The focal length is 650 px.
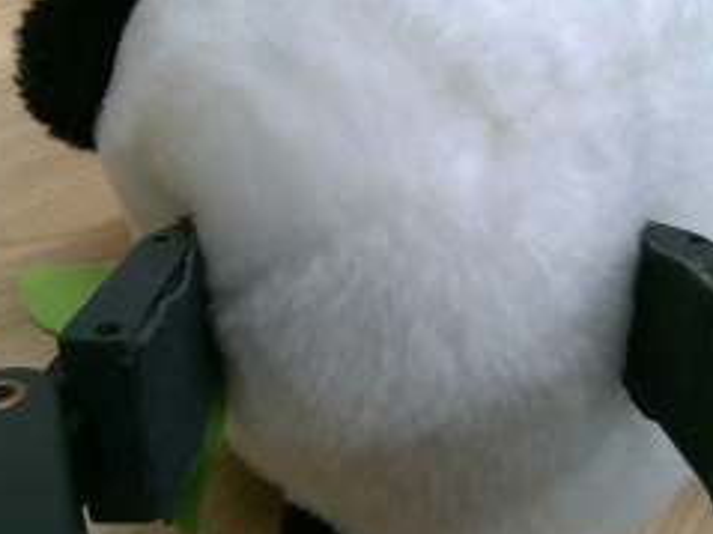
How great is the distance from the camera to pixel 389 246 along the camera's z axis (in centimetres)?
9.3

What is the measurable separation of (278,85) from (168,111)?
0.021 meters

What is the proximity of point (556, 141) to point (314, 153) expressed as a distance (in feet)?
0.117

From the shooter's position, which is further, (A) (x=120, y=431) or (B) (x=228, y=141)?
(B) (x=228, y=141)

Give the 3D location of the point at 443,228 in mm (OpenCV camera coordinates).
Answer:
(12, -6, 92)

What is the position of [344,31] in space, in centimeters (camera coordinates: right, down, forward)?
(-0.2, -3.5, 9.7)

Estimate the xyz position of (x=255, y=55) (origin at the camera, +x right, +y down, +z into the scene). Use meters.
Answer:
(-0.016, -0.033, 0.099)

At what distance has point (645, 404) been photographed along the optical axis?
0.087 m

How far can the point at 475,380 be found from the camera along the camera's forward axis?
0.284 ft

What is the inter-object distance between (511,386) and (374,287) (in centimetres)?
2.4

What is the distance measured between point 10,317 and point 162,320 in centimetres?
8.6

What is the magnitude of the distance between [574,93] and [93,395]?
0.251 ft

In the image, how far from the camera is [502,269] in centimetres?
9.2

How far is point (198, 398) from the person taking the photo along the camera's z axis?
0.286 ft

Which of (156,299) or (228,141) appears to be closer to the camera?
(156,299)

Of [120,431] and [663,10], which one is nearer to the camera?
[120,431]

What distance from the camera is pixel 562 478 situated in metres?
0.106

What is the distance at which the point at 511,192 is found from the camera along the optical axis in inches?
3.70

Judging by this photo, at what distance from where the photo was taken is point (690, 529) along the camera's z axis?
17.6 cm

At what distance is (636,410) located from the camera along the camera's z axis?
0.315 feet

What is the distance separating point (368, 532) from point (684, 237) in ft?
0.232
